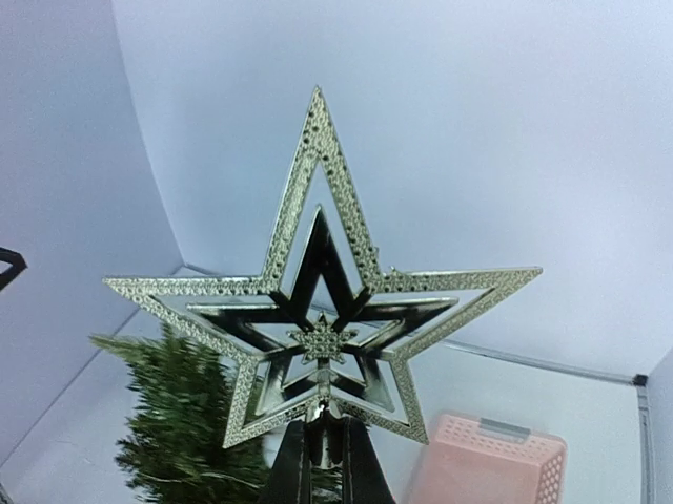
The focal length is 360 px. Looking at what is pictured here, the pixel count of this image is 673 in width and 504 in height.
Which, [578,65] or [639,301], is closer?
[578,65]

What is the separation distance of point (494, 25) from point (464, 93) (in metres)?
0.100

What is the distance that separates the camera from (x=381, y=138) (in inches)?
19.64

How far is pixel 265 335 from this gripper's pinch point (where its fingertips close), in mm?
36

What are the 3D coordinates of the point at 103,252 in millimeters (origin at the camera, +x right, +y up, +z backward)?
(-469, 0, -654)

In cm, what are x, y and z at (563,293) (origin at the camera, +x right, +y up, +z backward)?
(38.8, -6.8, -51.2)

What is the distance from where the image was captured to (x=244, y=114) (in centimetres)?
56.8

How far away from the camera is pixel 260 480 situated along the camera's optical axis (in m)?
0.209

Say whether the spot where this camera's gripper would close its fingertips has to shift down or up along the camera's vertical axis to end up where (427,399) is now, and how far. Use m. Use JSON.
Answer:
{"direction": "down", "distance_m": 0.205}

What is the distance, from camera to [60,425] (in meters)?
0.530

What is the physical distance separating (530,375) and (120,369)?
82.7 centimetres

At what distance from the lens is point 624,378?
54.3 centimetres

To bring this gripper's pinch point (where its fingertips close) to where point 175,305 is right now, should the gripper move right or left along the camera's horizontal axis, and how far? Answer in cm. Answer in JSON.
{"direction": "left", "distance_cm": 4.6}

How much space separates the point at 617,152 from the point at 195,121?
2.264 feet

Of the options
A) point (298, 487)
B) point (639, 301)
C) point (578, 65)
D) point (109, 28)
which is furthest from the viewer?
point (109, 28)

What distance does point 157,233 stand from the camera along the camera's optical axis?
0.792 m

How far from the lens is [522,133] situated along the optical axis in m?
0.408

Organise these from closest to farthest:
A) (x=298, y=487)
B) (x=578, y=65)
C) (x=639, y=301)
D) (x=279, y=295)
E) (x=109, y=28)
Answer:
(x=298, y=487) → (x=279, y=295) → (x=578, y=65) → (x=639, y=301) → (x=109, y=28)

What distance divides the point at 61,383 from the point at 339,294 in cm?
78.3

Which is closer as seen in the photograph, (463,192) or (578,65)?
(578,65)

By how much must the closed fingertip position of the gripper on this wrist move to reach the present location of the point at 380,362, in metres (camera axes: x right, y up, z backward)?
(0.017, 0.016, -0.021)

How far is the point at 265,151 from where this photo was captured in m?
0.596

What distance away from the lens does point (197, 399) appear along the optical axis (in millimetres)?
209

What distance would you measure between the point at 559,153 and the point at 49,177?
0.810 meters

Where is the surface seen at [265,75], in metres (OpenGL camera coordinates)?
(-0.099, 0.275, -0.509)

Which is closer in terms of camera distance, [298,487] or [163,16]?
[298,487]

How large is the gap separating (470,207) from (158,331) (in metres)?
0.679
